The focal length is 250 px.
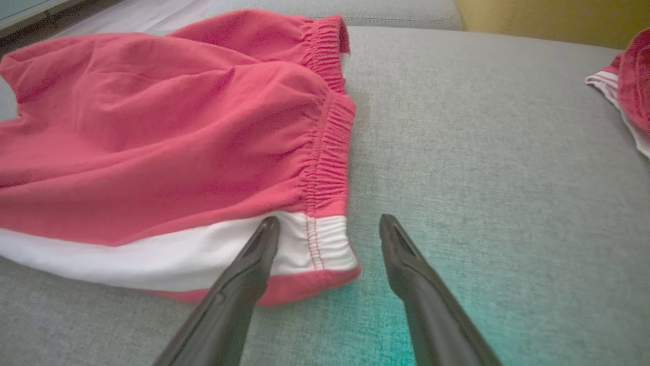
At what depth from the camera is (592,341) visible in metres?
0.095

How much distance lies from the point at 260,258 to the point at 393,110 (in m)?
0.142

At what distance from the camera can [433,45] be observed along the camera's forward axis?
0.248 m

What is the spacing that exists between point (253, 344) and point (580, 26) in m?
0.591

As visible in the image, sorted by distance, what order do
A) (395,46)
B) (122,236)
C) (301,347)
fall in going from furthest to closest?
(395,46)
(122,236)
(301,347)

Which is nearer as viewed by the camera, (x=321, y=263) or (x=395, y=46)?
(x=321, y=263)

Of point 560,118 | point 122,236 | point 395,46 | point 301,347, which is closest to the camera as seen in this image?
point 301,347

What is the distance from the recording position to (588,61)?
0.237 m

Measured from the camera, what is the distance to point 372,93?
0.189m

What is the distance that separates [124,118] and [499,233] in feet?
0.667

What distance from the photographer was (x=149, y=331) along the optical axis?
108 mm

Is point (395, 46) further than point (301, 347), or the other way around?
point (395, 46)

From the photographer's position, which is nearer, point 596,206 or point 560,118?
point 596,206

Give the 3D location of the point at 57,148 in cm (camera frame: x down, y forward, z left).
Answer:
(-3.2, 13.8, 15.5)

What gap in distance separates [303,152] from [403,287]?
72 mm

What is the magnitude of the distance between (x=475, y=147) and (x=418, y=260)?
0.108m

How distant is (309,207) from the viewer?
0.109 metres

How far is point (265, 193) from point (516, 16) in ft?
1.698

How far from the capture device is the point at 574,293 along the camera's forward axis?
4.13 inches

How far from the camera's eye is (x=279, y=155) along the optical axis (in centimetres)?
11.8

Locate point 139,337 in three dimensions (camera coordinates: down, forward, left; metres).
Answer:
(0.059, 0.107, 0.082)

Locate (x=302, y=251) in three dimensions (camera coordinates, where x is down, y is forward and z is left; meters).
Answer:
(0.020, 0.104, 0.010)

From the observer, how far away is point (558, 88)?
0.633 feet
